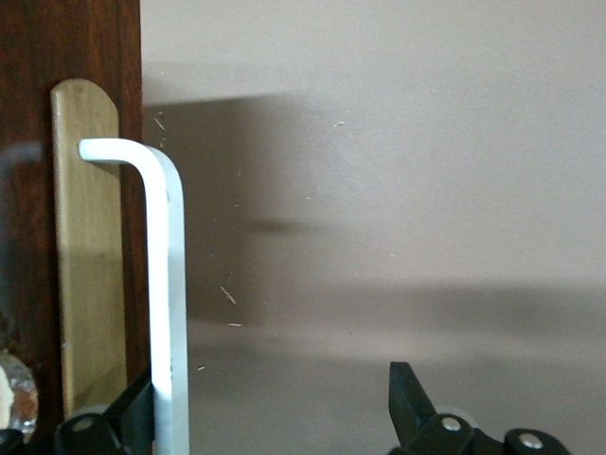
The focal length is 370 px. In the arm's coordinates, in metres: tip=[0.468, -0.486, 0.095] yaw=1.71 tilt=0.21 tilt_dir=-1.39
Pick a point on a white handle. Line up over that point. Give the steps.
White handle: pixel (158, 172)
Where the gripper would land: (322, 303)
Error right in the image ≈ -0.025 m
Error up in the image ≈ 0.085 m
Image right, in the arm's axes = (cos(yaw), sin(yaw)) = (cos(1.71), sin(1.71)) = (-0.139, 0.990)
Image up, in the arm's axes = (-sin(yaw), cos(yaw)) = (-0.990, -0.139)
Move = error right × image right + error up × image up = -0.025 × (-0.139, 0.990) + 0.085 × (-0.990, -0.139) = (-0.081, -0.037) m
New position = tip + move = (0.468, -0.486) + (-0.081, -0.037) = (0.387, -0.523) m
Distance to move = √((-0.081)² + (-0.037)²) = 0.089 m
Lined up already (within 0.02 m)? 0.089 ≥ 0.02, so no
